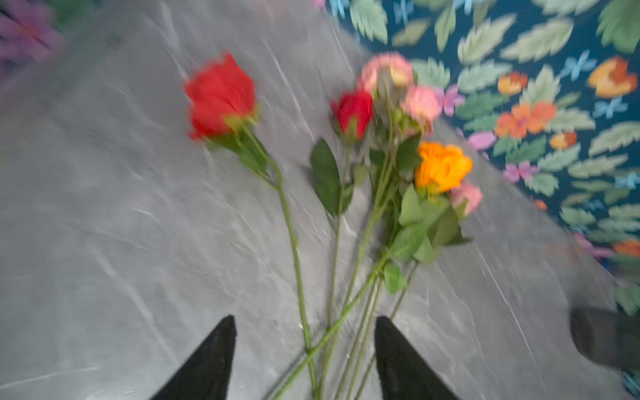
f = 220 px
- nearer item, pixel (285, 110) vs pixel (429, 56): pixel (285, 110)
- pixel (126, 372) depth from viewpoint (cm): 19
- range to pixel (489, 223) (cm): 44
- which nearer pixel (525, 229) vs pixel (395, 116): pixel (395, 116)
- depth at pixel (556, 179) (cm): 47
